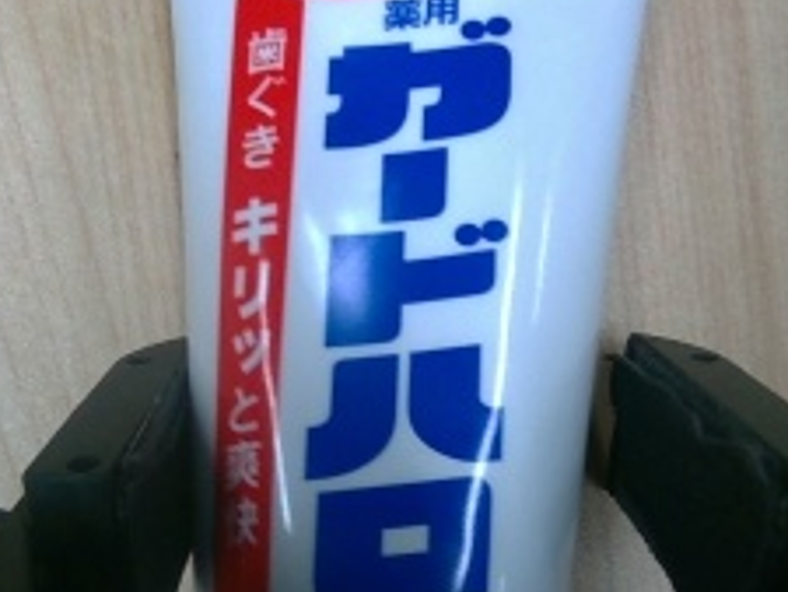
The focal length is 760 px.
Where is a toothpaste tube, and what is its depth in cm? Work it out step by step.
Location: (404, 113)
Endpoints: (197, 402), (586, 402)
Span in the image = 586 − 197 = 389 px
Physical span ≈ 3.9 cm
Depth = focal length × physical span / span in the image = 760 × 3.9 / 389 = 7.6 cm
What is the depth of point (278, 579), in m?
0.070
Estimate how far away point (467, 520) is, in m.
0.074
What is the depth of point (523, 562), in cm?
7.7
